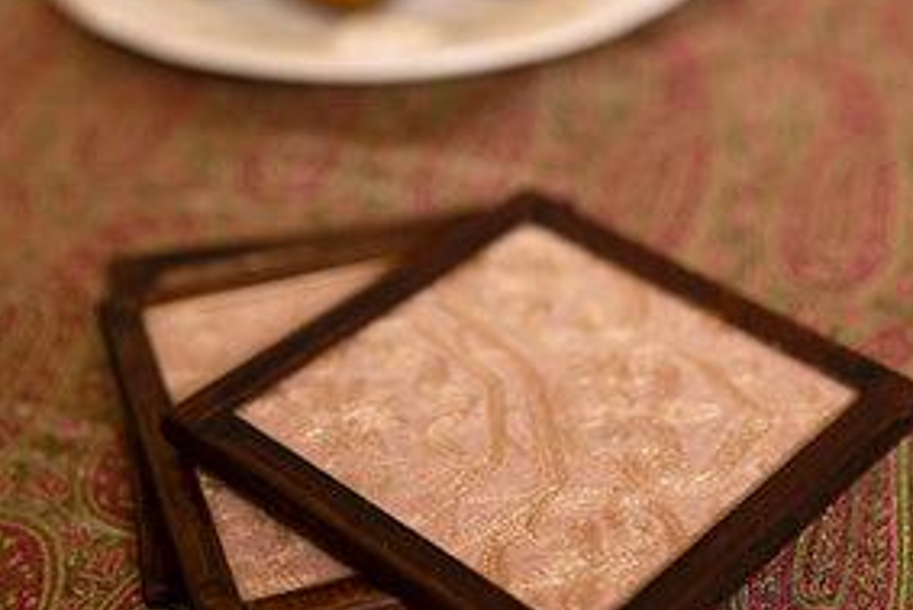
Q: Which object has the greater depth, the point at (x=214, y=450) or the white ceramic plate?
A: My answer is the white ceramic plate.
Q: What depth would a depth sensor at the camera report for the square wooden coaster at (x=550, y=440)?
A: I'd say 56.3 centimeters.
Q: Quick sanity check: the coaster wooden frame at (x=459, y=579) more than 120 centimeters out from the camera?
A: No
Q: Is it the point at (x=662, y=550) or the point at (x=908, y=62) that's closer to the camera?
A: Closer: the point at (x=662, y=550)
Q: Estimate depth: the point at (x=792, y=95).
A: I'd estimate 68.7 centimeters.
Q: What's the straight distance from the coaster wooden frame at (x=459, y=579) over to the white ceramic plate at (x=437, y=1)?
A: Best guess: 21.4 centimeters.
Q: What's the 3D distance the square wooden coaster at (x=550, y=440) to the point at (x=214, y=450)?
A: Approximately 6.5 centimeters.
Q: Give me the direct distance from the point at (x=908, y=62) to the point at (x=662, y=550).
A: I'd say 19.6 centimeters.
